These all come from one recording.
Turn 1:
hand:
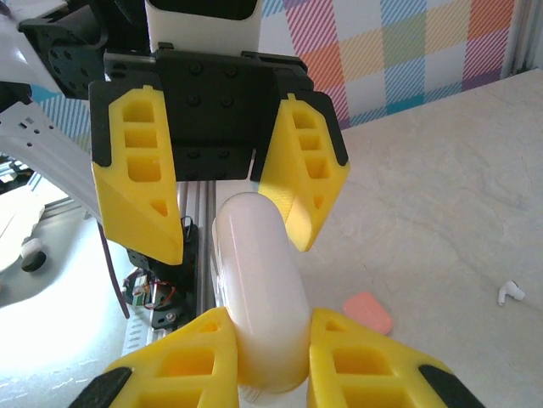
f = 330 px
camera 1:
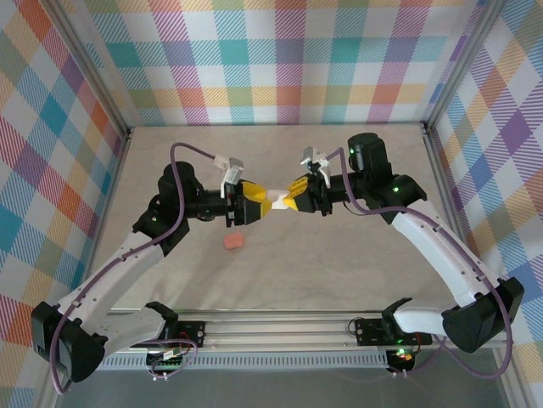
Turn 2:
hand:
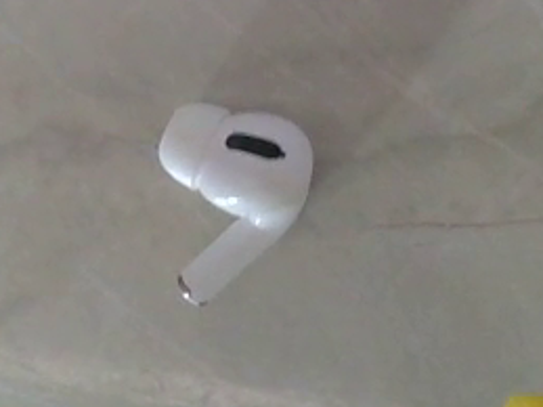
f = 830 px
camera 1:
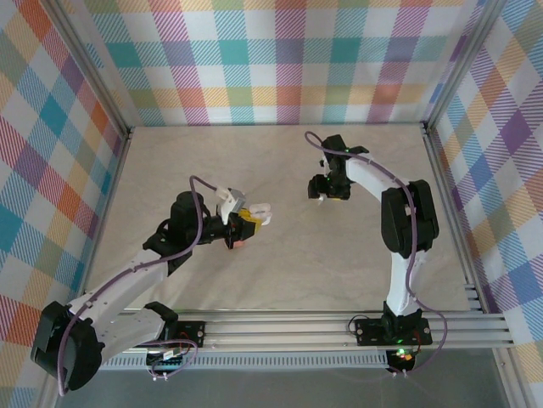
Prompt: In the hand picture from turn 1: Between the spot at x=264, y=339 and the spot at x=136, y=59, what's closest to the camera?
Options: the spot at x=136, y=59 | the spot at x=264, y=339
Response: the spot at x=264, y=339

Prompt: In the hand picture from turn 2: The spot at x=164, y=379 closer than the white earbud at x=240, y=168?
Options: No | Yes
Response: No

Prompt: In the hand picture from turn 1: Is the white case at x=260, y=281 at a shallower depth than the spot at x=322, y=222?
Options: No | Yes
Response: Yes

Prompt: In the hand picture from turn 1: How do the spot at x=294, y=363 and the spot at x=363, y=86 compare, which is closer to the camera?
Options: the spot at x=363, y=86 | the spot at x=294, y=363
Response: the spot at x=294, y=363

